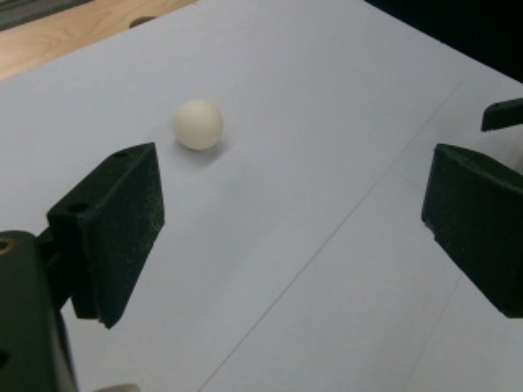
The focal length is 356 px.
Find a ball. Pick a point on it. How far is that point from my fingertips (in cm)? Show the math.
Where the fingertips would meet: pixel (286, 180), depth ≈ 10.8 cm
Ball: pixel (196, 124), depth ≈ 26.7 cm
Forward = object depth - fingertip depth = 26.7 - 10.8 = 15.9 cm
Right of the fingertips ≈ -6.1 cm
Down from the fingertips ≈ -4.9 cm
Distance = √(forward² + right² + down²) = √(15.9² + (-6.1)² + (-4.9)²) = 17.7 cm
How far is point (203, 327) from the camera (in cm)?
21.5
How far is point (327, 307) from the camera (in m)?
0.23
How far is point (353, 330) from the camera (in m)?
0.23
